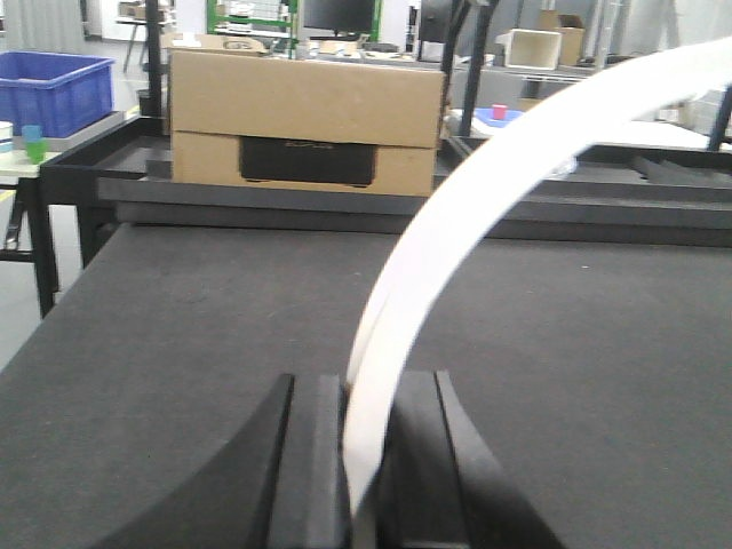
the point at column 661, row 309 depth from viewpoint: 85.2cm
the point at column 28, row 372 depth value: 61.6cm
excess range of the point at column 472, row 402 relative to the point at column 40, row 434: 8.4cm
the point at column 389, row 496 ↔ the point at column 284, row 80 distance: 91.5cm
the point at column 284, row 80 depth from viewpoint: 93.5cm
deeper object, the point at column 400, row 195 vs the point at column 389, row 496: The point at column 400, row 195
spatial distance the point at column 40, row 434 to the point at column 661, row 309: 82.5cm
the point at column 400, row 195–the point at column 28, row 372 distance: 62.3cm
